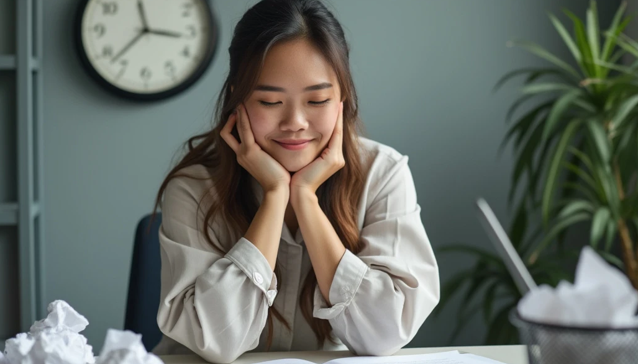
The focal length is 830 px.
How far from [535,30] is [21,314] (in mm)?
2058

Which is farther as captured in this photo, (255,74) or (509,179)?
(509,179)

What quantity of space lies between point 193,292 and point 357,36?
175 centimetres

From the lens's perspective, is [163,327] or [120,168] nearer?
[163,327]

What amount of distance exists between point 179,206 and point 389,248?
0.41 m

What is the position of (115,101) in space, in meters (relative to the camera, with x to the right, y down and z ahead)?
(-0.72, -0.29, 2.92)

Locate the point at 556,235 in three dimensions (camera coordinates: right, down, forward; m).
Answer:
(0.85, 0.19, 2.98)

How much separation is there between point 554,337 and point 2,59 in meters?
2.25

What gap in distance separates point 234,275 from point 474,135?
5.87 feet

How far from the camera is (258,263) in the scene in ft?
4.82

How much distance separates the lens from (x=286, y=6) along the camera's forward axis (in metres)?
1.61

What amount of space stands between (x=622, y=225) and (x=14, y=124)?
6.67 ft

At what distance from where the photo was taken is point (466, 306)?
2951 mm

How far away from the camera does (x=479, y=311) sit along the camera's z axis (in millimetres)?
3119

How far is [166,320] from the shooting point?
4.73ft

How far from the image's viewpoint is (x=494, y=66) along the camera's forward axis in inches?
121

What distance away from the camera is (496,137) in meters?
3.06

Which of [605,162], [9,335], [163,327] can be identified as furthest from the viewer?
[9,335]

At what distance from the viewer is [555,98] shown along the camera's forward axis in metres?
2.97

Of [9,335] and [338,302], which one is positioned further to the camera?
[9,335]

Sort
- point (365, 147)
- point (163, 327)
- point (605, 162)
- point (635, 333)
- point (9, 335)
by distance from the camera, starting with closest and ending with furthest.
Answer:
point (635, 333) < point (163, 327) < point (365, 147) < point (605, 162) < point (9, 335)

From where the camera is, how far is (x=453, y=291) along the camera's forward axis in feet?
9.06

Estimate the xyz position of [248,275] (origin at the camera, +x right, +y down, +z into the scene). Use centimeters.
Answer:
(-12, 17, 146)
